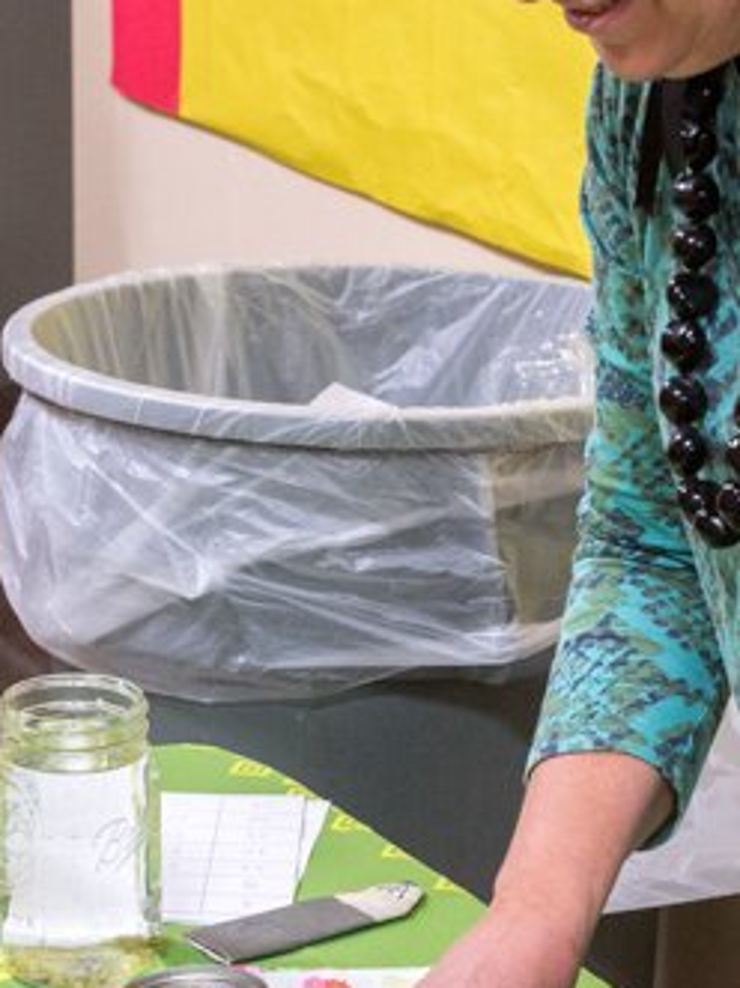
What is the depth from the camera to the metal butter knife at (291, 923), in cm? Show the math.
Edge pixels: (201, 953), (423, 893)
Real size parallel to the image plane ≈ 11.9 cm
Size in the image = √((423 − 201)² + (953 − 893)²) = 230 px
Focal length ≈ 2410 px
Distance = focal length × real size / size in the image = 2410 × 11.9 / 230 = 124.7 cm
